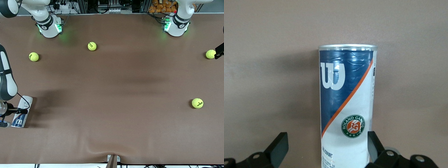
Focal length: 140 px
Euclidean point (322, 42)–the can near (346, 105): 114 mm
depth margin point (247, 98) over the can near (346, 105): 84 mm
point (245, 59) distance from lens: 223 mm
